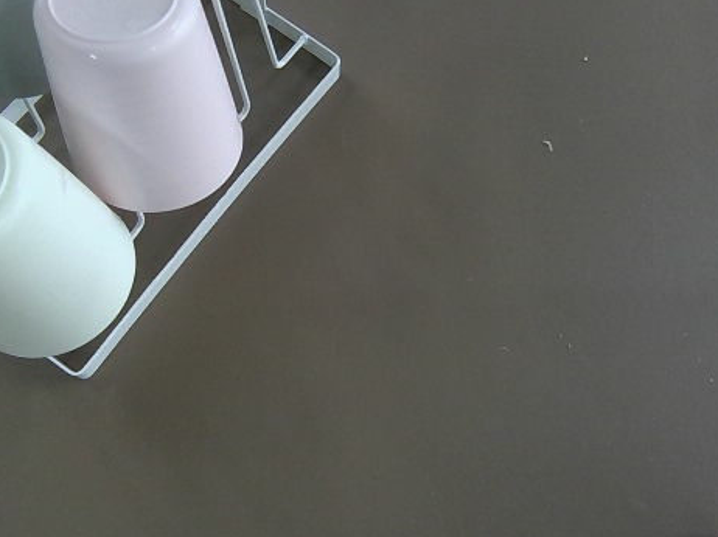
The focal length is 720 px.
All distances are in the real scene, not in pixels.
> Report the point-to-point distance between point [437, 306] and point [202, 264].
Just about 5.1 inches.
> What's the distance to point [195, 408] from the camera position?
I'd say 14.6 inches.
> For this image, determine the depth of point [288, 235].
It's roughly 15.8 inches from the lens.
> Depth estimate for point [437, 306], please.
Somewhere near 15.5 inches.
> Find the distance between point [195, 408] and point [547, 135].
The distance is about 10.0 inches.
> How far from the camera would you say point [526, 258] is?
Estimated at 16.0 inches.
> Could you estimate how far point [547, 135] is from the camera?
I'd estimate 16.8 inches.
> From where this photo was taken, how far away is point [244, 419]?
Point [244, 419] sits about 14.6 inches away.
